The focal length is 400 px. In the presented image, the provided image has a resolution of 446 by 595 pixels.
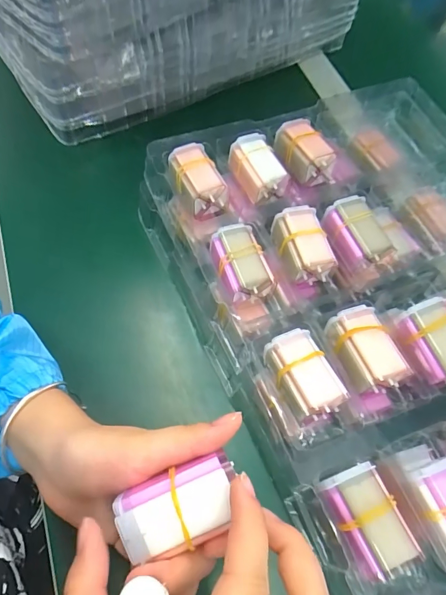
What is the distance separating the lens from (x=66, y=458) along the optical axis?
193 mm

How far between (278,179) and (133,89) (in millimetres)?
201

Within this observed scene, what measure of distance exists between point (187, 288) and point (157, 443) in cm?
18.0

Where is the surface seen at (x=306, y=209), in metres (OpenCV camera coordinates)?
(0.067, -0.070, 0.341)

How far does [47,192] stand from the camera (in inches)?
25.30

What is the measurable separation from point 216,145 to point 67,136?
17.5 cm

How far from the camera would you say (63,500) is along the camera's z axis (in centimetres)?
20.6

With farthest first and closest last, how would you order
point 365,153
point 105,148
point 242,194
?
point 105,148 → point 365,153 → point 242,194

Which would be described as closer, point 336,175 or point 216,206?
point 216,206

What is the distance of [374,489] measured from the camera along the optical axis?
0.765 ft

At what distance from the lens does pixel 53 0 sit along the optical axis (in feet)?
1.096

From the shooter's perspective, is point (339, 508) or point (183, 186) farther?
point (183, 186)

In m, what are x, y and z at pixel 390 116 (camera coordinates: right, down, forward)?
(0.175, -0.187, 0.457)

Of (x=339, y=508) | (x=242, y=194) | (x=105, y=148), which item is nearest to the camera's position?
(x=339, y=508)

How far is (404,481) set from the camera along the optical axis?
249 millimetres

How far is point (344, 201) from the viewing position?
354mm

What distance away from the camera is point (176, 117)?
1.595ft

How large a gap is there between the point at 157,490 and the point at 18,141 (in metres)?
0.599

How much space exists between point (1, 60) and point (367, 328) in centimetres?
54.3

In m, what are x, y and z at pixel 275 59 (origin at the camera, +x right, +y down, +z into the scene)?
(0.063, -0.295, 0.541)

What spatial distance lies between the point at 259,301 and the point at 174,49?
0.298 m

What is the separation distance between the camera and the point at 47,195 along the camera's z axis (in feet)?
2.123
